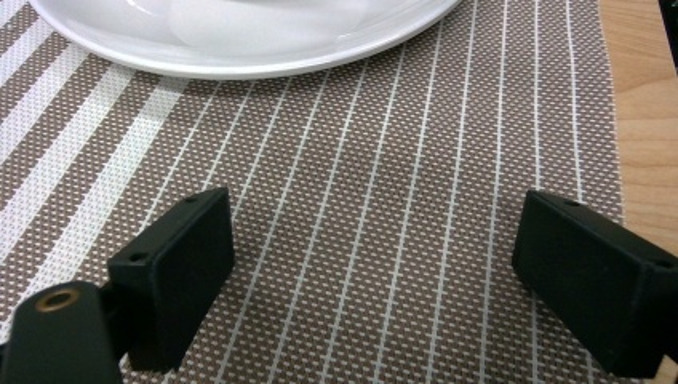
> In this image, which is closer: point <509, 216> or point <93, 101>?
Point <509, 216>
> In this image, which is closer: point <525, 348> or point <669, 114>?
Point <525, 348>
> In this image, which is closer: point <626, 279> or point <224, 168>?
Point <626, 279>
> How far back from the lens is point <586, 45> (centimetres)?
14 cm
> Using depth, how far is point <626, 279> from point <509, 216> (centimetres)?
5 cm
